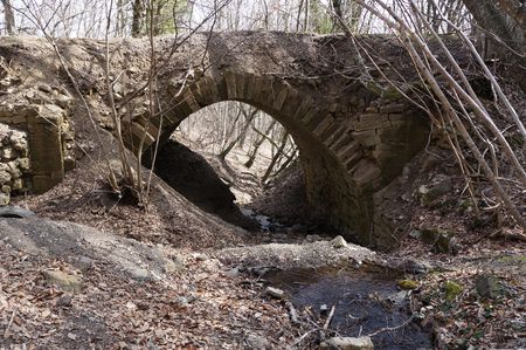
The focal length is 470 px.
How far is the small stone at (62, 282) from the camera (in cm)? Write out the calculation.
Edge pixels: (42, 274), (83, 286)
Real size ≈ 33.4 cm
Size in the image = √((83 - 42)² + (286 - 274)²) = 43 px
Distance = focal length · real size / size in the image = 470 · 33.4 / 43 = 365.1 cm
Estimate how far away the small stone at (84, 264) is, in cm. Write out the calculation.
Edge pixels: (73, 264), (93, 263)
Real size ≈ 16.9 cm
Size in the image = √((93 - 73)² + (264 - 263)²) = 20 px
Distance = focal length · real size / size in the image = 470 · 16.9 / 20 = 397.1 cm
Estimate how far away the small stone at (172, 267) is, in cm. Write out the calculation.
Edge pixels: (163, 266), (183, 266)
Real size ≈ 19.9 cm
Size in the image = 183 - 163 = 20 px
Distance = focal length · real size / size in the image = 470 · 19.9 / 20 = 467.6 cm
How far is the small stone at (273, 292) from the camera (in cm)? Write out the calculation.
Edge pixels: (265, 289), (284, 295)
Real size ≈ 19.4 cm
Size in the image = √((284 - 265)² + (295 - 289)²) = 20 px
Distance = focal length · real size / size in the image = 470 · 19.4 / 20 = 455.9 cm
